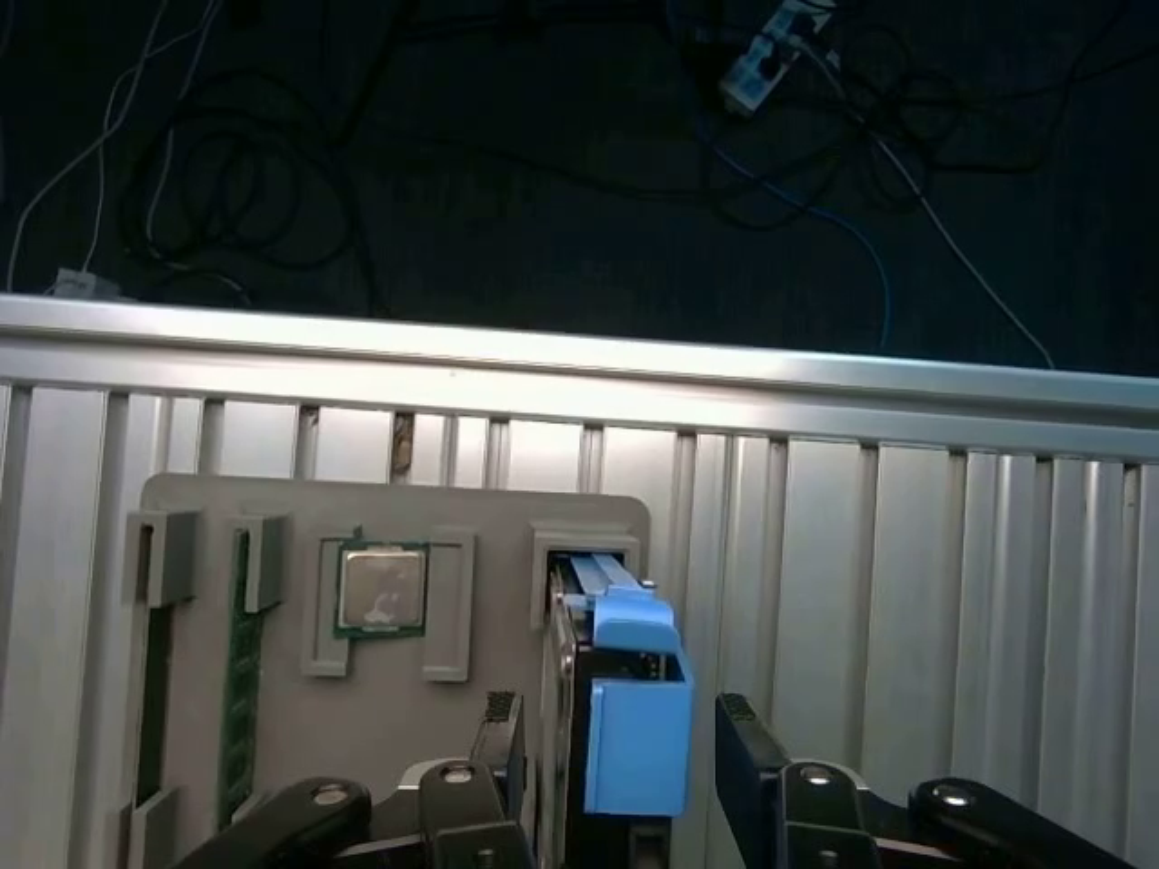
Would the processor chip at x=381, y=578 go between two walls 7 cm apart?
yes
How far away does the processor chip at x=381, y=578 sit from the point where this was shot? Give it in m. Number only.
0.281
